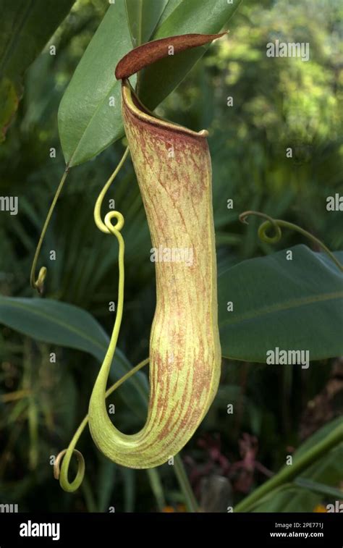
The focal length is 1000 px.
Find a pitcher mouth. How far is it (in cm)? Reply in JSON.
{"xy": [152, 116], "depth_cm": 42.9}
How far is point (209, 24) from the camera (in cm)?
46.6
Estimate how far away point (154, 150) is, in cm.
42.3
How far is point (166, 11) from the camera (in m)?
0.463
